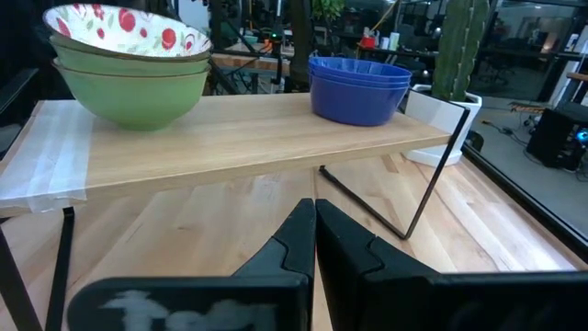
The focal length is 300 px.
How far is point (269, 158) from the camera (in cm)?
23.7
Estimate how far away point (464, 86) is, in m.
0.57
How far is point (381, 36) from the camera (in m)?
3.74
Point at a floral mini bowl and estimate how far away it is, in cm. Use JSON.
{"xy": [101, 28], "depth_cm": 25.6}
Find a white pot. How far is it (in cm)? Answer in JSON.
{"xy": [434, 111], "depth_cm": 55.7}
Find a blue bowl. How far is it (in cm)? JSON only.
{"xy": [354, 105], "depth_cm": 30.6}
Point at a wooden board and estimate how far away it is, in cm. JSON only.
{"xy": [245, 136], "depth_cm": 27.3}
